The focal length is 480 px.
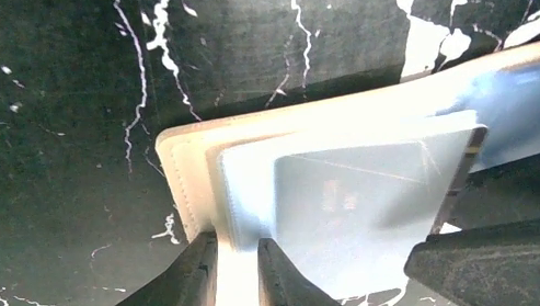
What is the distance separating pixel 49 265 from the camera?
138mm

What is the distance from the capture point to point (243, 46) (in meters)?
0.102

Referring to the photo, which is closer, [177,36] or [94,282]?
[177,36]

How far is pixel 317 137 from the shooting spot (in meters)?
0.124

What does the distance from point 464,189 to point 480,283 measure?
0.118ft

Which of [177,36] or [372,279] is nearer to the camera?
[177,36]

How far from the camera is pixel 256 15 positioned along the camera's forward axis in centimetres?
9.7

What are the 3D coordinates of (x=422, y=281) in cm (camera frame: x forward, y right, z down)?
(13.9, 4.5, 3.8)

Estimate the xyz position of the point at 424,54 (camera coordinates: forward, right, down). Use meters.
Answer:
(0.118, 0.037, -0.023)

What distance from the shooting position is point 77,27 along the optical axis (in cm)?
8.8

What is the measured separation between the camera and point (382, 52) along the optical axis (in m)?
0.114

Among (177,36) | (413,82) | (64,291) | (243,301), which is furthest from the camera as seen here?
(243,301)

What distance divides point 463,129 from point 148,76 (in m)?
0.089

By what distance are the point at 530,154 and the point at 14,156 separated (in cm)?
14.8

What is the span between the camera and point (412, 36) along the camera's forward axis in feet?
0.371

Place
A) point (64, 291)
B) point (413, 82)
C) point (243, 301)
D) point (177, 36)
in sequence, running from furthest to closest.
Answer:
point (243, 301)
point (64, 291)
point (413, 82)
point (177, 36)

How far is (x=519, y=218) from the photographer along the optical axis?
146 mm

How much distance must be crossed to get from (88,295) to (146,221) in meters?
0.044

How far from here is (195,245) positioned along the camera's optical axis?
0.429ft

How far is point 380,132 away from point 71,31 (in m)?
0.079

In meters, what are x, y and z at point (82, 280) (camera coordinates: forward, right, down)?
(0.148, -0.061, 0.041)

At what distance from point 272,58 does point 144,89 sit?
0.094 feet
